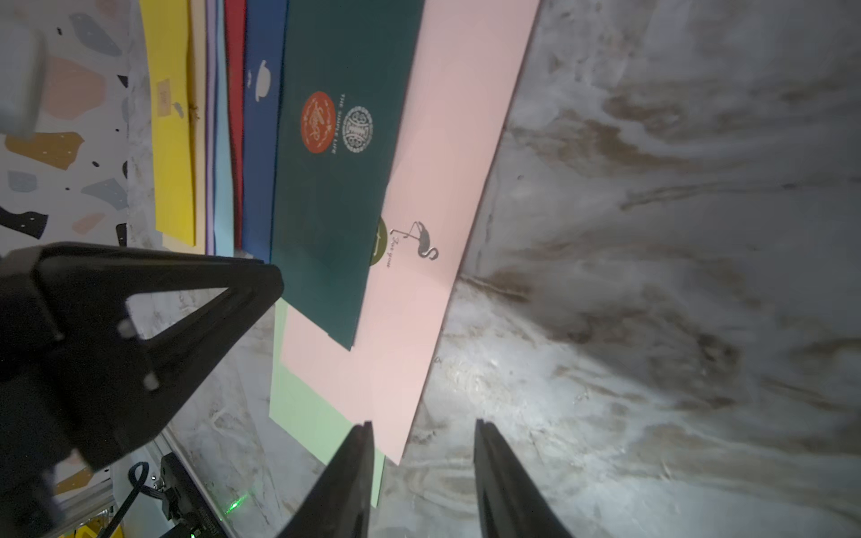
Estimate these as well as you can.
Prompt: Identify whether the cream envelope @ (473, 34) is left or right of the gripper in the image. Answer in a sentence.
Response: From the hand's current position, the cream envelope @ (473, 34) is to the right.

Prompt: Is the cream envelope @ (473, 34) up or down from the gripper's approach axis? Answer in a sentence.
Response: For pointing at the cream envelope @ (473, 34), the required vertical shift in gripper coordinates is up.

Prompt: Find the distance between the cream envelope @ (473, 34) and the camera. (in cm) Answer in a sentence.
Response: The cream envelope @ (473, 34) sits 12.4 cm from the camera.

